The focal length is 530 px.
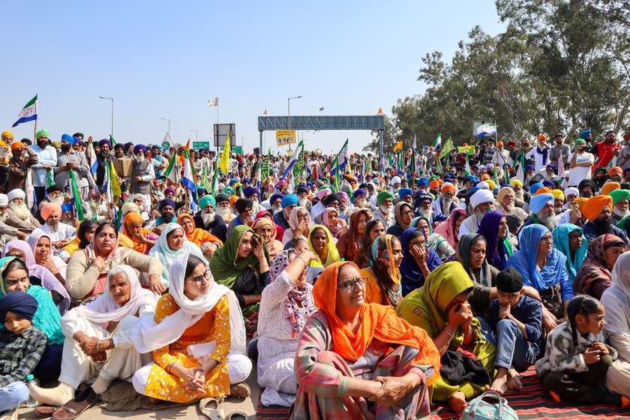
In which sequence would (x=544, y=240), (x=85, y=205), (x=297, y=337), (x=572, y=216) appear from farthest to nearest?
(x=85, y=205) > (x=572, y=216) > (x=544, y=240) > (x=297, y=337)

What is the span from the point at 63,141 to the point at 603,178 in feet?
31.7

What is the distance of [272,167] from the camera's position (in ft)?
69.9

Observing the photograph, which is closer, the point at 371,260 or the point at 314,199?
the point at 371,260

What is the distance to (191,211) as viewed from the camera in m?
8.71

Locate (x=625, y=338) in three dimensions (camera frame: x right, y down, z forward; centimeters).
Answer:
(203, 84, 347)

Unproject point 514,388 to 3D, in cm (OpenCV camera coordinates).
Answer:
(134, 120, 354)

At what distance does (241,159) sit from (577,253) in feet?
63.9

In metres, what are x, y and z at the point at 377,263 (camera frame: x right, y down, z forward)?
(0.47, 0.40, 3.95)

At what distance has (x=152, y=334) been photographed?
3.45m

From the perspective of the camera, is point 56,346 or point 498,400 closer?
point 498,400

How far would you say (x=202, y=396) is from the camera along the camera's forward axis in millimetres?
3443

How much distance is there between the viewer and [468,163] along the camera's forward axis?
15.9 m

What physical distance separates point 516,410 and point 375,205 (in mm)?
6992

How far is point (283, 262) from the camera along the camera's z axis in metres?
3.67

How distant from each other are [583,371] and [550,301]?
112cm

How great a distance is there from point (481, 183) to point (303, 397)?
6.74 m

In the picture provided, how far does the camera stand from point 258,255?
175 inches

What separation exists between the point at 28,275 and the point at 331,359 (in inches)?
118

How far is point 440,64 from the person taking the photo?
4116cm

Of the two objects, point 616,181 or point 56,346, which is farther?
point 616,181

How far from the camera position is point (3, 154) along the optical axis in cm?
823

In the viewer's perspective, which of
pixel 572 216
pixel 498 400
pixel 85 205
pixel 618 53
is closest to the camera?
pixel 498 400
